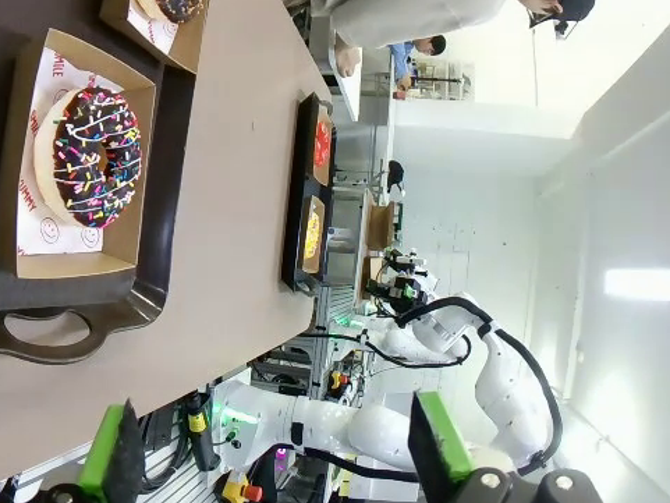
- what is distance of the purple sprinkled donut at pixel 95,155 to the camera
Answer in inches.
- 11 inches
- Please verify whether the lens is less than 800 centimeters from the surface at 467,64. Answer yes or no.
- yes
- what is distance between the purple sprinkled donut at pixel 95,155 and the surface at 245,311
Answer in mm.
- 512 millimeters
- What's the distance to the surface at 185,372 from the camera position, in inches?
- 23 inches
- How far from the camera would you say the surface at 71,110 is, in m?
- 0.27 meters
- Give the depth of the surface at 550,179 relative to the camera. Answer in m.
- 4.56 meters
